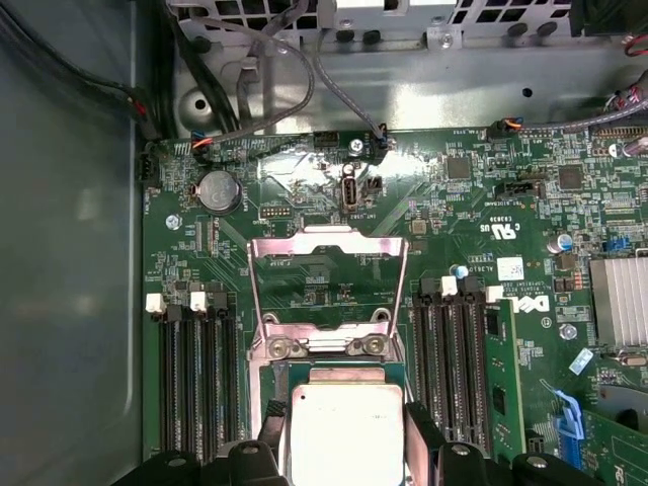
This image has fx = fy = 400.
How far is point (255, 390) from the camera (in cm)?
19.2
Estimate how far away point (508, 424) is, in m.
0.171
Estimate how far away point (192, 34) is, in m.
0.219
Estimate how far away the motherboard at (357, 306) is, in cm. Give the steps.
True size ≈ 23.3 cm
Edges: (144, 306), (641, 306)
Size in pixels = 641 − 144 = 497 px
Depth = focal length × true size / size in pixels = 400 × 23.3 / 497 = 18.8 cm
